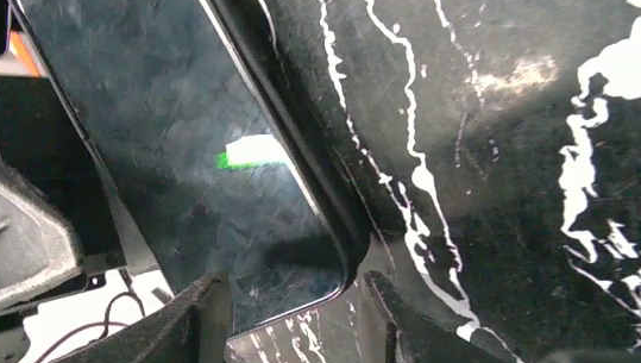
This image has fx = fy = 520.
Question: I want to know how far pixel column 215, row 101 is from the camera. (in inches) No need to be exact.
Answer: Depth: 6 in.

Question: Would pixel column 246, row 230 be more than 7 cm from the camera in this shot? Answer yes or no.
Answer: Yes.

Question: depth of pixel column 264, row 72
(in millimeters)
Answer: Close to 155 mm.

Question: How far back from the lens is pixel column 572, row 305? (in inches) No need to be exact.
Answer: That's 4 in.

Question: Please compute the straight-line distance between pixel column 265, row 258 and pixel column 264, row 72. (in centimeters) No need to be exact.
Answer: Close to 6 cm.

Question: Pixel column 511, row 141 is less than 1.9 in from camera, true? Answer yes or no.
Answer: No.

